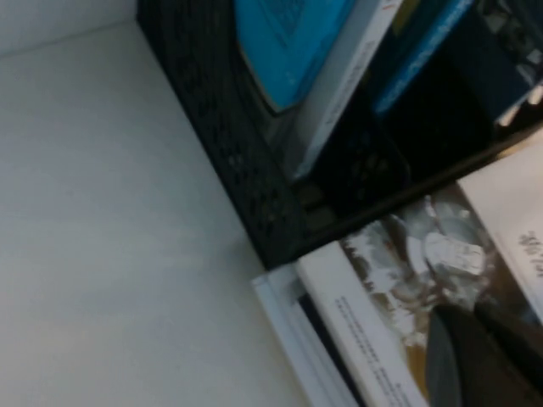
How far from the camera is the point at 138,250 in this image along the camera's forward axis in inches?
15.05

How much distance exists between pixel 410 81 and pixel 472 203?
0.114 meters

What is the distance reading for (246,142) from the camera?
0.344 metres

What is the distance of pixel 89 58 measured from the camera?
0.439 meters

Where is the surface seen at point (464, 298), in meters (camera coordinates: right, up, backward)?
(0.134, -0.061, -0.354)

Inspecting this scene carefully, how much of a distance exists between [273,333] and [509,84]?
240 millimetres

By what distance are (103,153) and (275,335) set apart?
19.6 centimetres

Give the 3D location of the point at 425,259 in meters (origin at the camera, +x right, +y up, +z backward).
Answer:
(0.109, -0.034, -0.358)

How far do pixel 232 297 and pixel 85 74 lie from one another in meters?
0.225

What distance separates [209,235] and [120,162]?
9.2 centimetres

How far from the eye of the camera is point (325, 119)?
309 millimetres

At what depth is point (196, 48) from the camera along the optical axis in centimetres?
36.2

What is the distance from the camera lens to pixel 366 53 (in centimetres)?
24.8

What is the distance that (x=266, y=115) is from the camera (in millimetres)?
327

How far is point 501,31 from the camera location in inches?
13.42

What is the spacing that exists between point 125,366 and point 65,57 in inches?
10.32

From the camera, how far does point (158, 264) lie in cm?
38.1

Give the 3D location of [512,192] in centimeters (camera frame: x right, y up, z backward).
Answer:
(18.4, 1.4, -39.1)
